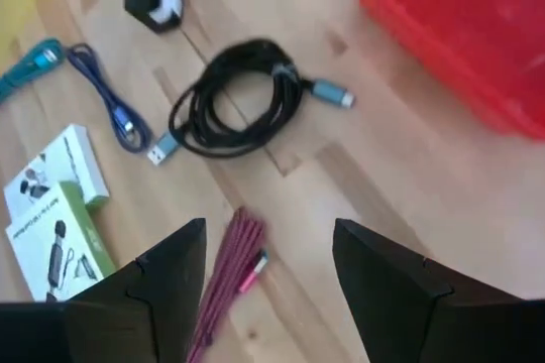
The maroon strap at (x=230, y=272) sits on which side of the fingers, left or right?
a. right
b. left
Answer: b. left
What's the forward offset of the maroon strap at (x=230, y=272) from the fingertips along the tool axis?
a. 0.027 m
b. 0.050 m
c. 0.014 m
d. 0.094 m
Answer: d. 0.094 m
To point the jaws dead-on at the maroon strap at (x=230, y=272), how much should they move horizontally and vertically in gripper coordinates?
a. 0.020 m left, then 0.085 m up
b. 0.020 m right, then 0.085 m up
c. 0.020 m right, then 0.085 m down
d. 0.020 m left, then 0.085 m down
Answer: d. 0.020 m left, then 0.085 m down
